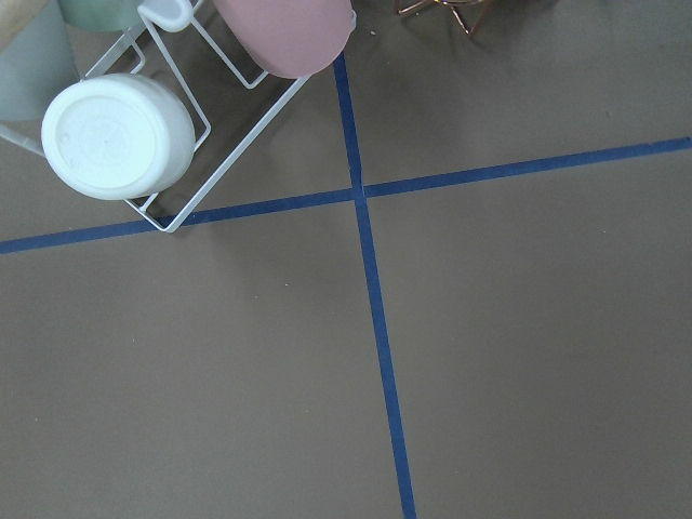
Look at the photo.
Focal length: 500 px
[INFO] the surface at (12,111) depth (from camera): 30 cm.
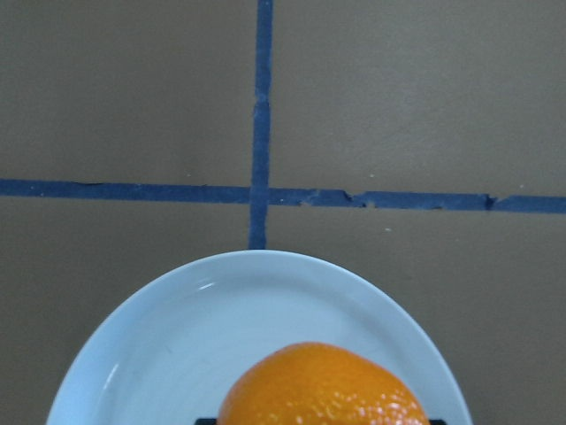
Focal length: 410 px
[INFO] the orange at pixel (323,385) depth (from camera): 15 cm.
